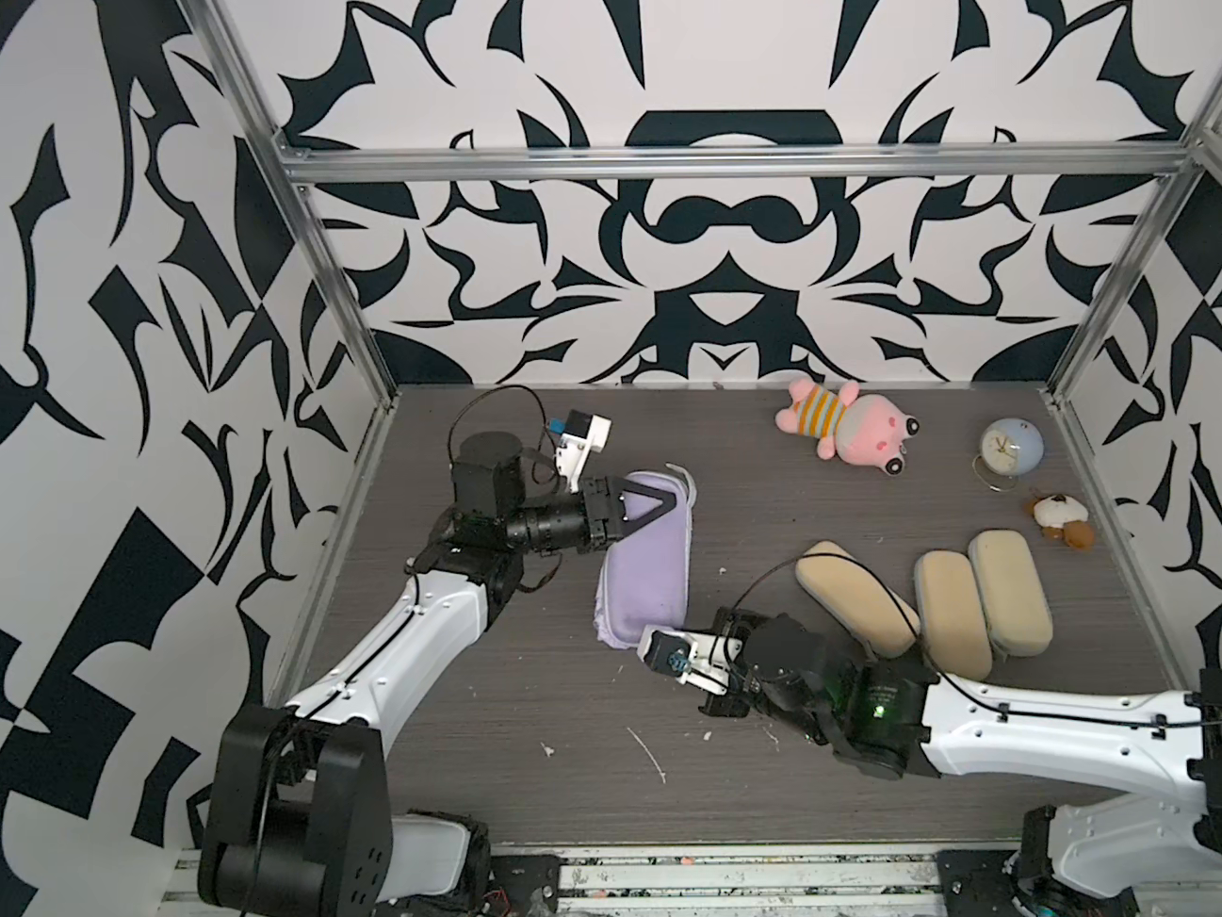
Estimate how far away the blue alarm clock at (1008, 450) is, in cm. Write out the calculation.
True size ≈ 10.9 cm
Endpoints: (982, 477), (1035, 424)
Apparent size = sqrt((1035 - 982)^2 + (477 - 424)^2) = 75 px
Focal length ≈ 710 px
Depth = focal length * true size / apparent size = 710 * 10.9 / 75 = 103.2 cm
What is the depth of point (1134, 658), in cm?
93.1
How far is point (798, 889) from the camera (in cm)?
76.4
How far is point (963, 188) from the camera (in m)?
0.999
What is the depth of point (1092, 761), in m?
0.472
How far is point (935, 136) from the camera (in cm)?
94.4
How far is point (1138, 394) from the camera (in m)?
1.070
